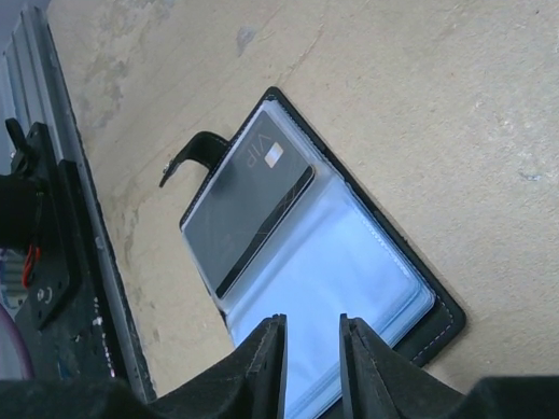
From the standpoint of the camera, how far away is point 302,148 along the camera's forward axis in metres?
0.22

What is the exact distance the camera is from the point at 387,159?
0.642ft

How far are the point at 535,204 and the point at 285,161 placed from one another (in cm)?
11.5

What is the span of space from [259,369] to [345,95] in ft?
0.51

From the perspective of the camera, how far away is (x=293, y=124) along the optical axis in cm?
23.2

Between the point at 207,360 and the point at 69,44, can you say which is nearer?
the point at 207,360

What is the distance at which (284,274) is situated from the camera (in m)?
0.22

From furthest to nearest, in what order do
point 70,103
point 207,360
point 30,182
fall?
point 70,103 → point 30,182 → point 207,360

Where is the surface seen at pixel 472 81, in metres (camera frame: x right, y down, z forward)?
(0.074, -0.049, 0.174)

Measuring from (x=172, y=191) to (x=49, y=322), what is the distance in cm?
17.8

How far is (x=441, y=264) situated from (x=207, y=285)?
137 mm

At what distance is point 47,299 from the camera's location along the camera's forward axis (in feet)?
1.26

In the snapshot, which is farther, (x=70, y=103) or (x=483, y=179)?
(x=70, y=103)

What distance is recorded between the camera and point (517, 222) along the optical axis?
0.15 m

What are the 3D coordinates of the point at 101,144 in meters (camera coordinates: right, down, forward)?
(-0.143, -0.052, 0.394)

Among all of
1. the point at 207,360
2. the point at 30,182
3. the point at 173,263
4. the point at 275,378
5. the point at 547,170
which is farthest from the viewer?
the point at 30,182

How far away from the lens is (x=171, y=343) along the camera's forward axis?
11.18 inches

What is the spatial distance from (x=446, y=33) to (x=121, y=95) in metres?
0.28

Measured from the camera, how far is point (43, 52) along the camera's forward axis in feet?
1.74

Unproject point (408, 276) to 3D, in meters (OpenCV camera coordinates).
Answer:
(0.048, 0.025, 0.169)

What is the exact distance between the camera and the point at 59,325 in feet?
1.25

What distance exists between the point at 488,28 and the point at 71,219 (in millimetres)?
339

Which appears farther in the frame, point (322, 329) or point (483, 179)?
point (322, 329)
